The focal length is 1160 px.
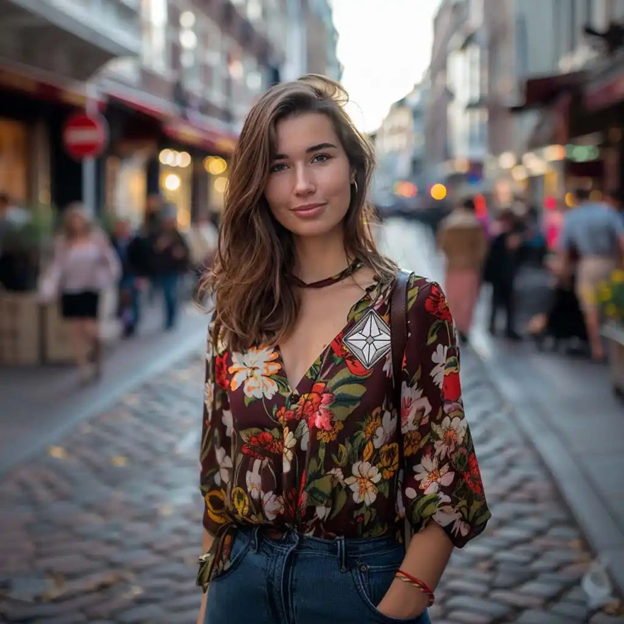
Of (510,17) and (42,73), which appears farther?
(510,17)

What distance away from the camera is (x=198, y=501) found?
6504 mm

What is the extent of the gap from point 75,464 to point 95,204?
550 inches

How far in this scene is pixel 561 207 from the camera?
22797 mm

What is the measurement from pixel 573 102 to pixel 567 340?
164 inches

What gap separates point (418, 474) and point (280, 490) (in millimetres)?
251

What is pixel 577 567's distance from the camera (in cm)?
523

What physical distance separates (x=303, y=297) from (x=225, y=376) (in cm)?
21

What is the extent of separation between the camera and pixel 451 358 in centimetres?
209

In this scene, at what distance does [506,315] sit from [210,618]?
13.3 metres

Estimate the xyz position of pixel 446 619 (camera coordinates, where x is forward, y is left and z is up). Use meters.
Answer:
(4.59, -0.53, -1.22)

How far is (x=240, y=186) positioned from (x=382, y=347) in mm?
429

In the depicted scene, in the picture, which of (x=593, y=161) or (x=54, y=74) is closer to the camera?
(x=54, y=74)

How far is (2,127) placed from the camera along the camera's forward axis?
57.9ft

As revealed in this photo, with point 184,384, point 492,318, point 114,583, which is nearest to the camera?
point 114,583

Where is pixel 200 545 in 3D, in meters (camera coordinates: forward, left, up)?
(5.59, 0.54, -1.12)

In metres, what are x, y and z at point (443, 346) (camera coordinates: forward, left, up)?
(2.08, -0.24, -0.06)

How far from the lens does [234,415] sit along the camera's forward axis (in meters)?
2.15

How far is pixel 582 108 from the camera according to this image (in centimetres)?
1625

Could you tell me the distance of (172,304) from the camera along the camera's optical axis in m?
16.6

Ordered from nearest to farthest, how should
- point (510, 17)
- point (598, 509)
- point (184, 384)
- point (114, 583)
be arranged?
point (114, 583), point (598, 509), point (184, 384), point (510, 17)

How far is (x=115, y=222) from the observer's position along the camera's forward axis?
16.4 m
